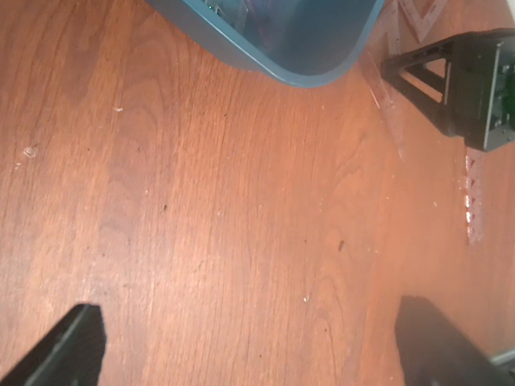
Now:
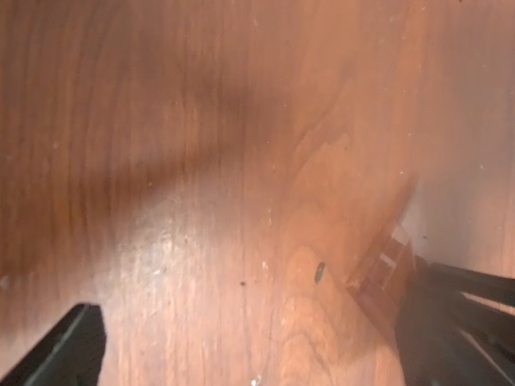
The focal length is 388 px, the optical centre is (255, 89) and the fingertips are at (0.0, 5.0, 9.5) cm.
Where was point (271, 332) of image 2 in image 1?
[315, 272]
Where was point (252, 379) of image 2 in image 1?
[304, 297]
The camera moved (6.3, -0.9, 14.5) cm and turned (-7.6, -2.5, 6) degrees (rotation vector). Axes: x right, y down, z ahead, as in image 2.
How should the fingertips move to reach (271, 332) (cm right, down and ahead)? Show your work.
In image 1: (315, 272)
Lens distortion: small
With the camera's turn undone = (315, 272) rotated by (7.6, 2.5, -6) degrees = (344, 206)
Disparity in y = 206 − 332 = -126 px
Pixels from centre = 206 − 89 = 117 px
Depth = (focal length × move down − pixels from centre × move ahead) ÷ disparity = (388 × (-0.9) − 117 × 14.5) ÷ (-126) = (-349.2 − 1696.5) ÷ (-126) = -2045.7 ÷ (-126) = 16.2 cm
Right of the camera ≈ 0.7 cm
Down from the camera ≈ 9.5 cm
Offset = (right, down, depth) − fingertips = (0.7, 9.5, 16.2) − (0.0, 5.0, 9.5) = (0.7, 4.5, 6.7) cm
Between the fingers? no
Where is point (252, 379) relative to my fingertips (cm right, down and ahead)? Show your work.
In image 1: (304, 297)
Lens distortion: small
With the camera's turn undone = (304, 297) rotated by (7.6, 2.5, -6) degrees = (336, 229)
Disparity in y = 229 − 379 = -150 px
Pixels from centre = 229 − 89 = 140 px
Depth = (focal length × move down − pixels from centre × move ahead) ÷ disparity = (388 × (-0.9) − 140 × 14.5) ÷ (-150) = (-349.2 − 2030) ÷ (-150) = -2379.2 ÷ (-150) = 15.9 cm
Right of the camera ≈ -0.1 cm
Down from the camera ≈ 11.2 cm
Offset = (right, down, depth) − fingertips = (-0.1, 11.2, 15.9) − (0.0, 5.0, 9.5) = (-0.1, 6.2, 6.4) cm
Between the fingers? no
